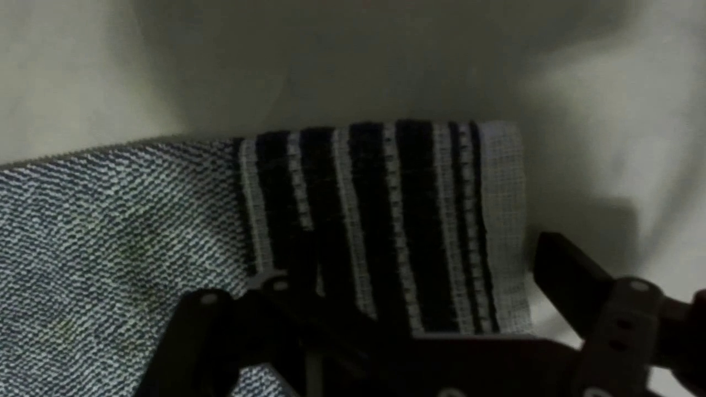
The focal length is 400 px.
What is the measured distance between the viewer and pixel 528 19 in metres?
0.156

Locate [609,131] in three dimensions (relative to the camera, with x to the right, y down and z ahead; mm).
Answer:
(99, -27, 156)

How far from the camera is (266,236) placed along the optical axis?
0.167m

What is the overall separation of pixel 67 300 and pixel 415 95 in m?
0.183

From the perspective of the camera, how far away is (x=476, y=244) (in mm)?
155

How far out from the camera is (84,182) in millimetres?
181

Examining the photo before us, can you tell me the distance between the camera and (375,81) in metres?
0.168

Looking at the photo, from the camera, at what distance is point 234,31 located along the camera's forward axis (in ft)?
0.575

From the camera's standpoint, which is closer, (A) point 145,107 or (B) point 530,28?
(B) point 530,28

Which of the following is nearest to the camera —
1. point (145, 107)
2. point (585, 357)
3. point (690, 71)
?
point (585, 357)

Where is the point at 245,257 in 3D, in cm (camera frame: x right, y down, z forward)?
(-4.5, 2.4, 16.9)

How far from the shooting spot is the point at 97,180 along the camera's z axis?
179mm

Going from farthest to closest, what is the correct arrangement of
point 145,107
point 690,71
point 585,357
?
1. point 145,107
2. point 690,71
3. point 585,357

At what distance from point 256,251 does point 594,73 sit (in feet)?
0.493

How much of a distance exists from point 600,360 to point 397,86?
0.400ft

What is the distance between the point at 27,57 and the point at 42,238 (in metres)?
0.087

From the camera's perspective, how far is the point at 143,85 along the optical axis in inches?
7.30

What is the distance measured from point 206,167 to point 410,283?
9.7 centimetres

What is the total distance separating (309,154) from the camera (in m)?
0.162

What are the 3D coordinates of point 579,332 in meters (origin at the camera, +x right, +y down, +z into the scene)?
(0.073, 0.043, 0.131)

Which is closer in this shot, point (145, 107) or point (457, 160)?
point (457, 160)

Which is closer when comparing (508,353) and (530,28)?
(508,353)
